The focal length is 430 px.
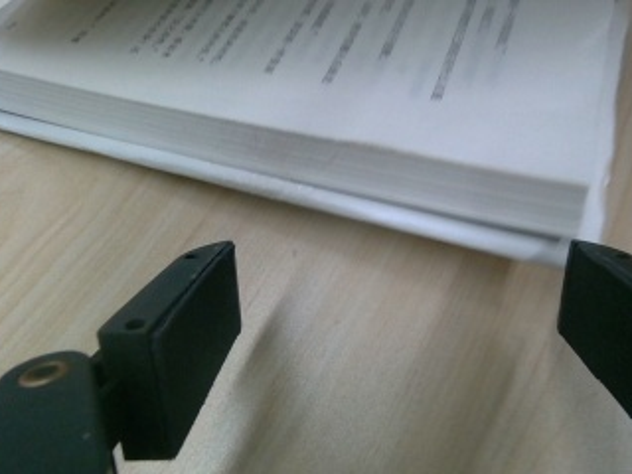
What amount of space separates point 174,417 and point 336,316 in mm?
58

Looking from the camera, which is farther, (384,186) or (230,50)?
(230,50)

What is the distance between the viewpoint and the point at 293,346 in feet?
0.384

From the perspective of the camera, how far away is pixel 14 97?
0.156 meters

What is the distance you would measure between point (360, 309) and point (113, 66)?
0.109 metres

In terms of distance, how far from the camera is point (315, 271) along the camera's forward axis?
0.126m

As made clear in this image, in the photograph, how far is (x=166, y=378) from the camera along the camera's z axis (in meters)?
0.066

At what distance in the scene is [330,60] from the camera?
0.414ft

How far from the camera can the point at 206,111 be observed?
4.91 inches

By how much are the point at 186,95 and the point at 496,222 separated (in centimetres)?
9.5

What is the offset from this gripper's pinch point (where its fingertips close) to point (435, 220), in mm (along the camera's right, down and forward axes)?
(12, -12, 3)

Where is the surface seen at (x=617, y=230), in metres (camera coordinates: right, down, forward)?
(0.092, -0.002, 0.122)

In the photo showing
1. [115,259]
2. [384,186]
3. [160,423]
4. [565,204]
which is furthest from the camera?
[115,259]

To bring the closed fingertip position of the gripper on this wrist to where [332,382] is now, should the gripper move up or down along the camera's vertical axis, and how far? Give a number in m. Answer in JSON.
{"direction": "down", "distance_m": 0.030}

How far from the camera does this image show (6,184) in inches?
5.89

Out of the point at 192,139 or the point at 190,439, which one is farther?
the point at 192,139

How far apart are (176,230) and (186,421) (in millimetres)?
74

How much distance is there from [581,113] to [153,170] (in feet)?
0.422

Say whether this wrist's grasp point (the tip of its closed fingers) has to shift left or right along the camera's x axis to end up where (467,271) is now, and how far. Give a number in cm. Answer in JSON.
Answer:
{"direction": "right", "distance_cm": 2.3}

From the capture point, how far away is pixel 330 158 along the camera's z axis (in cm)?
11.5

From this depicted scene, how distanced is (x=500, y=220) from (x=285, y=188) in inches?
2.42

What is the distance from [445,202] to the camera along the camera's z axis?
0.109 metres

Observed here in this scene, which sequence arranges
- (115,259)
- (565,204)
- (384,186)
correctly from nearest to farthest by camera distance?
(565,204)
(384,186)
(115,259)

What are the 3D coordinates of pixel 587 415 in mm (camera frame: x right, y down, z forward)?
(69, 45, 101)

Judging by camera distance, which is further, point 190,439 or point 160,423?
point 190,439

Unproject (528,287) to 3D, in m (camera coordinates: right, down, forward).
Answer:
(0.061, 0.014, 0.117)

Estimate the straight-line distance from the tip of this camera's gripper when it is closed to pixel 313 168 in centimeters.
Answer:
3.5
